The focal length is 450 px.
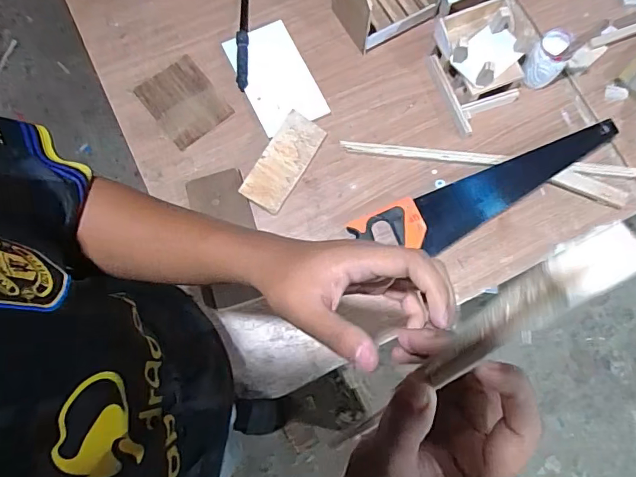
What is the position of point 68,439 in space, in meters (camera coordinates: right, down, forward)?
(-0.153, 0.124, 0.280)

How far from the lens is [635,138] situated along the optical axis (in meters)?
0.813

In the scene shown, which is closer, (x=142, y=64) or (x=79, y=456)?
(x=79, y=456)

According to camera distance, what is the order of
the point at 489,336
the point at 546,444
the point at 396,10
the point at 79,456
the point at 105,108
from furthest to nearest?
the point at 105,108 > the point at 546,444 > the point at 396,10 > the point at 79,456 > the point at 489,336

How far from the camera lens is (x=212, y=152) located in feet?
2.629

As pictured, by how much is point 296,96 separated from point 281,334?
0.415 m

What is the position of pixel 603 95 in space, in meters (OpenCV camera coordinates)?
(0.536, -0.269, 0.833)

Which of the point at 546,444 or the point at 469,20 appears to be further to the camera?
the point at 546,444

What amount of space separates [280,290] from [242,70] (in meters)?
0.630

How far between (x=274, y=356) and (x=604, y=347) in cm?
123.4

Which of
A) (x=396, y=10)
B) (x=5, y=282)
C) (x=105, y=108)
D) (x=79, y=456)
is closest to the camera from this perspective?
(x=5, y=282)

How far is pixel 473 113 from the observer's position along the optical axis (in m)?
0.806

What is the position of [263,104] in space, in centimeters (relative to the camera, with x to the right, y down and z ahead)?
(-9.7, -23.8, 81.2)

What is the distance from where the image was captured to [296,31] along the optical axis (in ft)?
2.801

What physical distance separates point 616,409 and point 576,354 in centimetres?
21.7

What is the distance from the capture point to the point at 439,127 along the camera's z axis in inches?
32.36

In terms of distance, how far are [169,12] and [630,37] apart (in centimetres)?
88.2

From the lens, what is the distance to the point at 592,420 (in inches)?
54.79

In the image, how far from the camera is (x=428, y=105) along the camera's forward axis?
0.828m

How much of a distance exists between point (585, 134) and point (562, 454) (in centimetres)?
107.4

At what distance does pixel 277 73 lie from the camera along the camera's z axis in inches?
32.48

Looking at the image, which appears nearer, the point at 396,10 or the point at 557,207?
the point at 557,207

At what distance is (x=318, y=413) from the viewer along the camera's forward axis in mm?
1383
